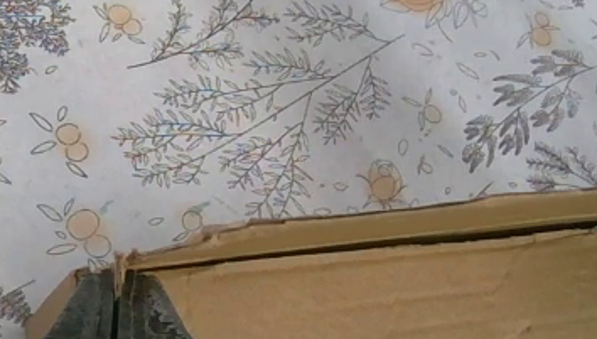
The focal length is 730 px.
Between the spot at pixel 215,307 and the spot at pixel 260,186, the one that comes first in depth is the spot at pixel 215,307.
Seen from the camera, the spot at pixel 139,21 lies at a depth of 304 mm.
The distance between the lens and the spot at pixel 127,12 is 303 mm.
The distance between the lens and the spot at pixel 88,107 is 278 mm.
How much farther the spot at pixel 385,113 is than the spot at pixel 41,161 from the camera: 81 mm.
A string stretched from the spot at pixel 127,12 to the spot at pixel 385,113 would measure 124 mm.
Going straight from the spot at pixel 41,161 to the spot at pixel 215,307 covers 121 mm.
